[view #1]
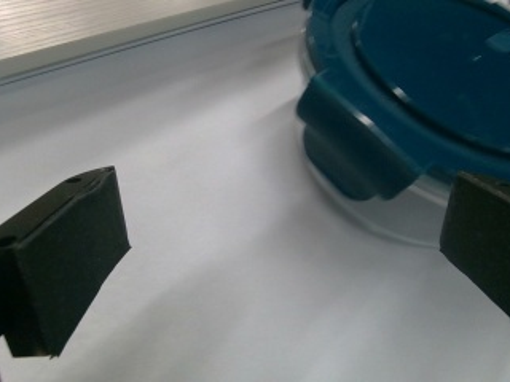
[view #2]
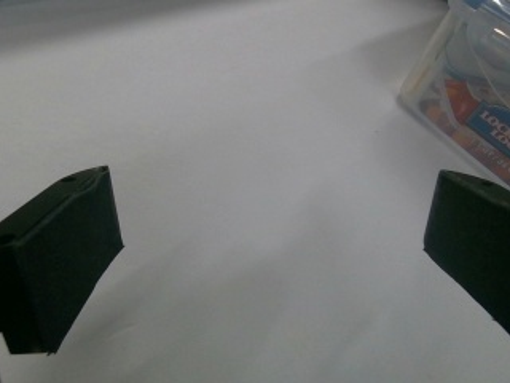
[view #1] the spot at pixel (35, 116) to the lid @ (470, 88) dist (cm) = 20.3
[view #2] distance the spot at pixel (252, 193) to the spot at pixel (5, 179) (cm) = 9.6
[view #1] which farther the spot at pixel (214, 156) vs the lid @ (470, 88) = spot at pixel (214, 156)
